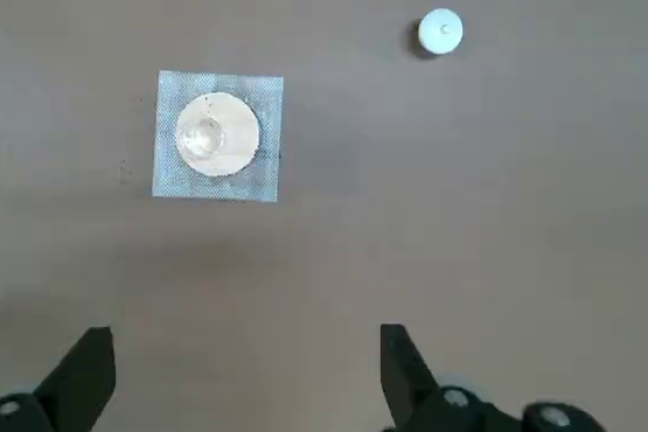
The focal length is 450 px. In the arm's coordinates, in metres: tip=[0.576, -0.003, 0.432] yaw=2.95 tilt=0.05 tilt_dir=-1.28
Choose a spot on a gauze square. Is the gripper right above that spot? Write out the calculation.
Gauze square: at (260, 180)
Spot straight below the gripper: (275, 202)
Gap right in the picture ≈ -0.015 m
Gap up in the picture ≈ 0.023 m
Picture right, in the arm's axes = (cos(yaw), sin(yaw)) = (cos(2.95), sin(2.95)) = (-0.982, 0.190)
Picture up, in the arm's axes = (-sin(yaw), cos(yaw)) = (-0.190, -0.982)
Move = gap right × picture right + gap up × picture up = -0.015 × (-0.982, 0.190) + 0.023 × (-0.190, -0.982) = (0.010, -0.025) m
Target = tip + move = (0.576, -0.003) + (0.010, -0.025) = (0.586, -0.028) m
Length of the move = √(0.010² + (-0.025)²) = 0.027 m
Lined up (within 0.02 m)? 0.027 ≥ 0.02, so no
